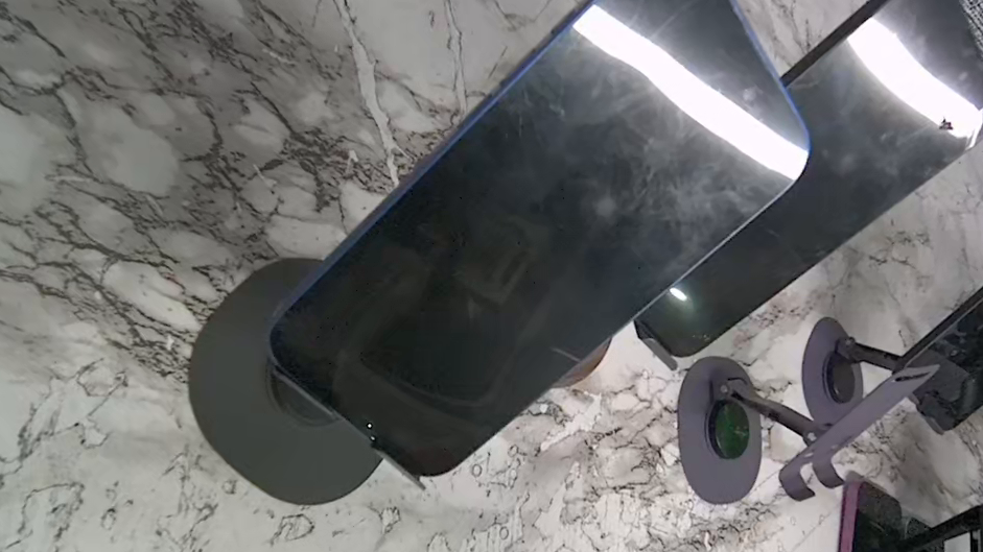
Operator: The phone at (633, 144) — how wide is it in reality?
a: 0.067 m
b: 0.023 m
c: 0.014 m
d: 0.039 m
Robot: a
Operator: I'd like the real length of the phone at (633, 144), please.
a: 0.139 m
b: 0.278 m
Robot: a
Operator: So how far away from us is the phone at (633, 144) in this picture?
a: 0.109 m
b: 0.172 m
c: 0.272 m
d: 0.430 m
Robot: b
